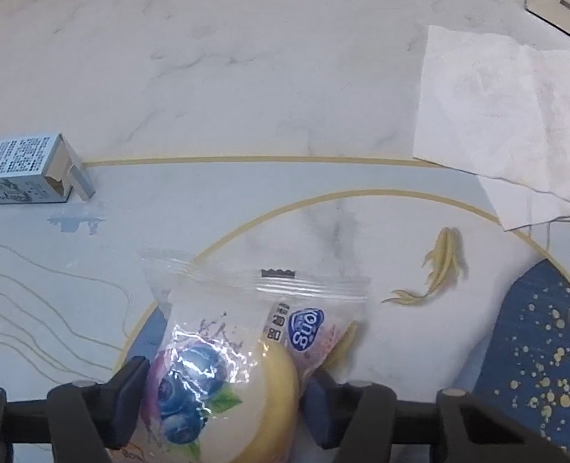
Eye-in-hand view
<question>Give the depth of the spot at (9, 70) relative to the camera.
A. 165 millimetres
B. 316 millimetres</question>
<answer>B.</answer>
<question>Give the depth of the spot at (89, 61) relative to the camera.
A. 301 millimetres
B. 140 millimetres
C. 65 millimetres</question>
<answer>A.</answer>
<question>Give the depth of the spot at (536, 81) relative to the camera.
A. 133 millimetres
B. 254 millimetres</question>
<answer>B.</answer>
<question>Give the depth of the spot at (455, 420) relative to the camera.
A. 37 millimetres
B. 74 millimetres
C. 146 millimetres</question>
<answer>B.</answer>
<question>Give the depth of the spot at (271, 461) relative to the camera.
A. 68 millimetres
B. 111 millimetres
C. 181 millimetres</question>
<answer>B.</answer>
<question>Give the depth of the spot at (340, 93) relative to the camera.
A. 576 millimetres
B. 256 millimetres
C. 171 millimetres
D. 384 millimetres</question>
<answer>B.</answer>
